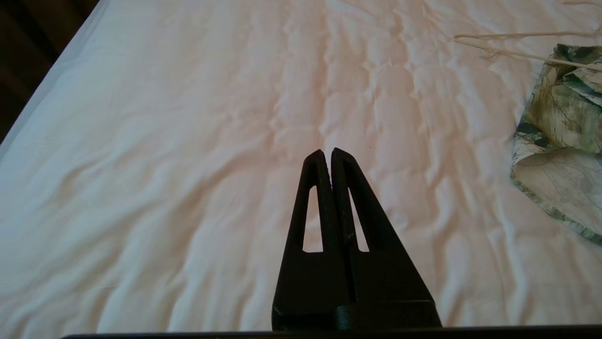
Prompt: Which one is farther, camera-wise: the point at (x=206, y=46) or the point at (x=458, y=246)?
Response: Seen from the camera, of the point at (x=206, y=46) and the point at (x=458, y=246) the further one is the point at (x=206, y=46).

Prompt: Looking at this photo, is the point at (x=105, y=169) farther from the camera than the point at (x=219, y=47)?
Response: No.

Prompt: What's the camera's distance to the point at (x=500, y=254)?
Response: Seen from the camera, the point at (x=500, y=254) lies at a depth of 12.0 inches.

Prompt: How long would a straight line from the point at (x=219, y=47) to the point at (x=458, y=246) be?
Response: Between the point at (x=219, y=47) and the point at (x=458, y=246), the distance is 16.7 inches.

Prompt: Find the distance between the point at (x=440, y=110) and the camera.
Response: The distance between the camera and the point at (x=440, y=110) comes out to 16.3 inches.

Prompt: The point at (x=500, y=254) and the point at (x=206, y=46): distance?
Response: The 3D distance between the point at (x=500, y=254) and the point at (x=206, y=46) comes to 18.7 inches.

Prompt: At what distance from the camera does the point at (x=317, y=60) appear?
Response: From where the picture was taken, the point at (x=317, y=60) is about 18.2 inches away.

